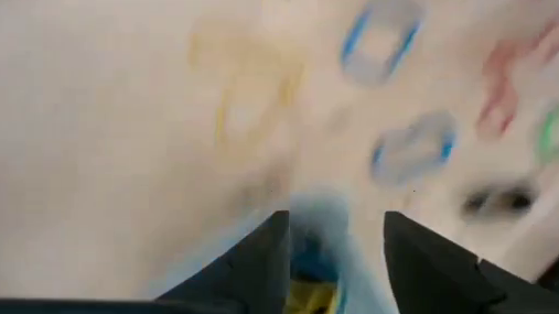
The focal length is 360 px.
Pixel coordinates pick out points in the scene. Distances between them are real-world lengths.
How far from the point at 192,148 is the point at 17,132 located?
9.9cm

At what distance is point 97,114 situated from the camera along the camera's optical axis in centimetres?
22.2

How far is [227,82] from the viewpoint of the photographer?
0.798 feet

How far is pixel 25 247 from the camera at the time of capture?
0.21m

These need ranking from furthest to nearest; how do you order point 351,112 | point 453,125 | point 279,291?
point 453,125
point 351,112
point 279,291

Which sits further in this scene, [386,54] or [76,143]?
[386,54]

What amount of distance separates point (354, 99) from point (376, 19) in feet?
0.22

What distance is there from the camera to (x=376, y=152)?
273 millimetres

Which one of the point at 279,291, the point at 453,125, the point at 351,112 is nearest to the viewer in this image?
the point at 279,291

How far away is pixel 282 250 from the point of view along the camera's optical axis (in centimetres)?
8.5

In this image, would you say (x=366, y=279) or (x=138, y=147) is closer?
(x=138, y=147)

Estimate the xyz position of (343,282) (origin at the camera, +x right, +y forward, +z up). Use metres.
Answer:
(0.048, 0.264, -0.094)

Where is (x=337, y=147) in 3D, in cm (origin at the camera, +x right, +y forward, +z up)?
(4.4, 26.4, 0.7)

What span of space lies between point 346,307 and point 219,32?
21.8cm

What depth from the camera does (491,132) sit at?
0.995 ft

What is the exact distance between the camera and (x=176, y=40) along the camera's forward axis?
0.770ft

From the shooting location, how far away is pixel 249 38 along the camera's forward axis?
0.25 metres

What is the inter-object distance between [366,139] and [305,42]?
8.5cm

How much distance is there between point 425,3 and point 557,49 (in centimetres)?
15.0

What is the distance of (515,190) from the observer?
1.019 ft

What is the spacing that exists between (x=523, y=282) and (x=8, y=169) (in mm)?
250

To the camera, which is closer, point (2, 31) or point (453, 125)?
point (2, 31)

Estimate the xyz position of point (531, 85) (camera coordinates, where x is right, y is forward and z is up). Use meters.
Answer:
(0.231, 0.316, 0.066)
